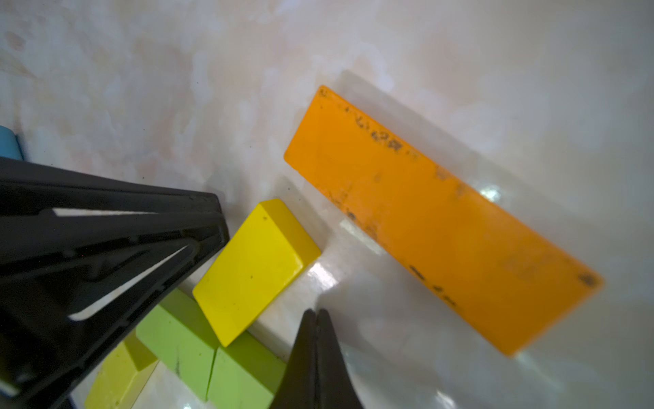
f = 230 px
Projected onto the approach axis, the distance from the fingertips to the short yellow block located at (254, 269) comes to 0.8 centimeters.
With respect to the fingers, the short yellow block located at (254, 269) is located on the left.
